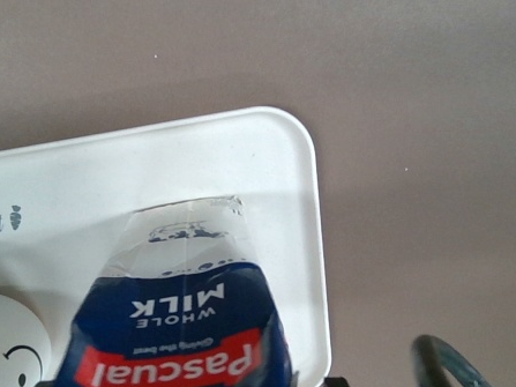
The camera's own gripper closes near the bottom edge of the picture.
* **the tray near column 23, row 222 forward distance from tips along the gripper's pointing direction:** 13.0 centimeters
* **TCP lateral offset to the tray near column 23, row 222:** left by 11.6 centimeters
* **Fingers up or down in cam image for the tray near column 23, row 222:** up
